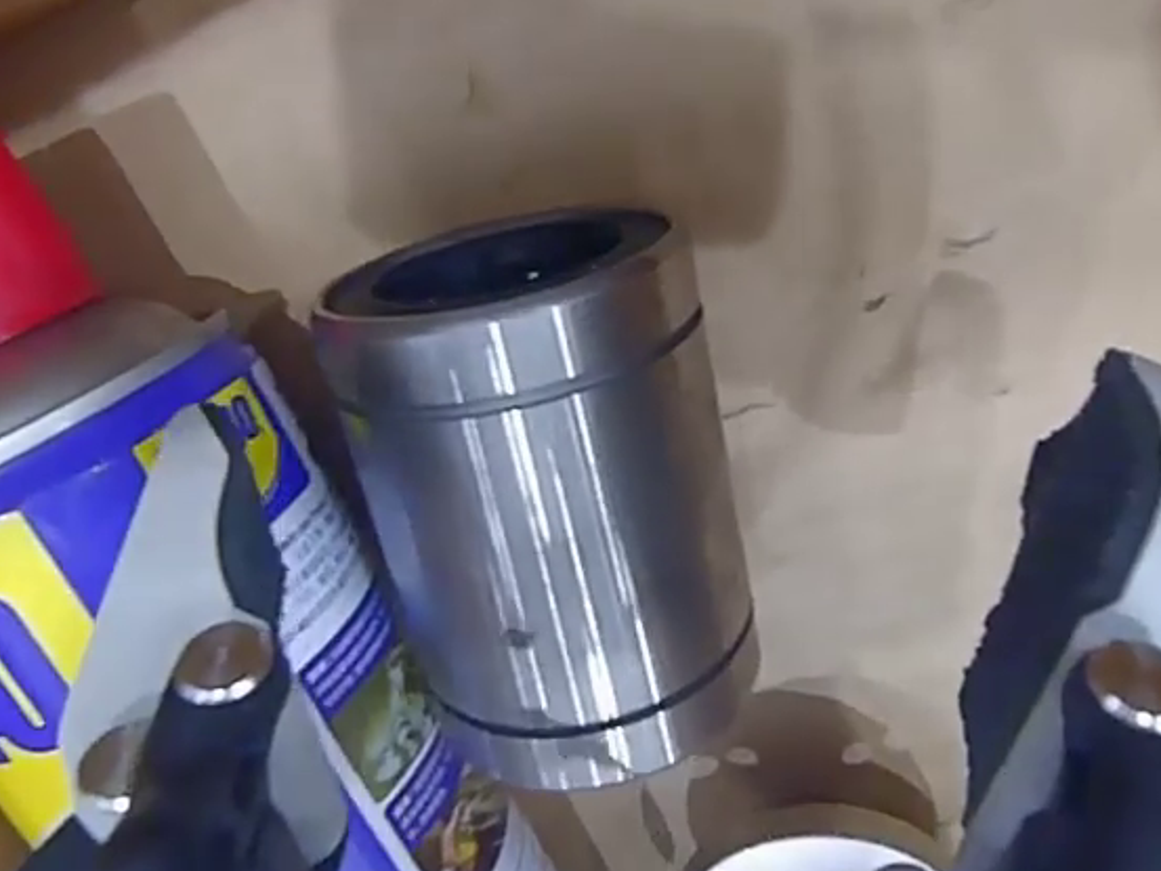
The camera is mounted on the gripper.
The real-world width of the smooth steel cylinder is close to 5 centimetres.
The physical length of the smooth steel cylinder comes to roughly 8 centimetres.
